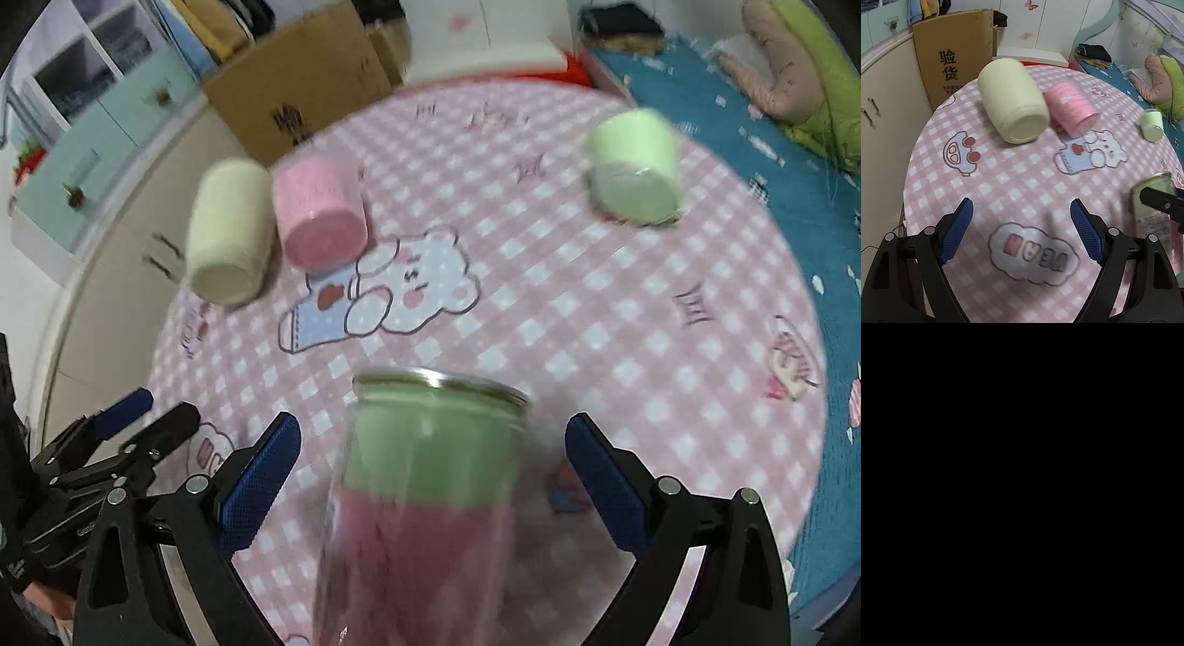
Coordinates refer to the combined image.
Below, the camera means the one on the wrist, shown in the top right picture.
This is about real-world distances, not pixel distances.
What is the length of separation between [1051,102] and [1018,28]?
4.711 ft

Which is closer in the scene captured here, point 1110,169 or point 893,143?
point 1110,169

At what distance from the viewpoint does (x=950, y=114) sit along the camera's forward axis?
21.8cm

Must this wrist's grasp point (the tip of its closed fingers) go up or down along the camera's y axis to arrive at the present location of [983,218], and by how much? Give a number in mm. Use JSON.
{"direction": "down", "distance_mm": 25}

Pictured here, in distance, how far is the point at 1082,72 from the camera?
3.564 ft

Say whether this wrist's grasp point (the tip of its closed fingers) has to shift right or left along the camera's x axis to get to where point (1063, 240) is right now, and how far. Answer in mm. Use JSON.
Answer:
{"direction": "right", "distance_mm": 44}

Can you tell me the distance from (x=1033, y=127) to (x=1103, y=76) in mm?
1282

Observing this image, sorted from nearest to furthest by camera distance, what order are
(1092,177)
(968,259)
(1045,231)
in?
(968,259)
(1045,231)
(1092,177)

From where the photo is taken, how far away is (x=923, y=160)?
0.563 feet

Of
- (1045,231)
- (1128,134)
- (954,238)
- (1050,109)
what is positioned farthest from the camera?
(1128,134)

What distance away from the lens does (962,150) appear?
187 mm

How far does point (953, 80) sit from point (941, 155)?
2.898 ft

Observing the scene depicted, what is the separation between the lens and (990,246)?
0.13m

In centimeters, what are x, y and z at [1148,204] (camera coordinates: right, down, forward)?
(12.5, 4.3, 10.9)

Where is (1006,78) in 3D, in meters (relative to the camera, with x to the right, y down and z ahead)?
(-0.018, -0.097, 0.160)

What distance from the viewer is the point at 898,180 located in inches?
25.96

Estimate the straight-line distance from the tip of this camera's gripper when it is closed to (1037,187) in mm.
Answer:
46

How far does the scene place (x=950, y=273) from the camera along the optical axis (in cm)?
11.0

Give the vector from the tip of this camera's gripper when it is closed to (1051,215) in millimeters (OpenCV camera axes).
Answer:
(32, 25, 26)

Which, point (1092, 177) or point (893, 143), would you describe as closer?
point (1092, 177)

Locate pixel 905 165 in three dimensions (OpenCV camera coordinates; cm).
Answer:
(-71.4, 2.8, 73.5)

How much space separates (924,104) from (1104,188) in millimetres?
1155

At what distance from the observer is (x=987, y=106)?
0.17m

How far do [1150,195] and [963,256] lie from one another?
0.641 ft

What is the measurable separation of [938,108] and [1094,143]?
0.871ft

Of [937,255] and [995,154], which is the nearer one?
[937,255]

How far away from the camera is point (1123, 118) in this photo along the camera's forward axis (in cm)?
27.1
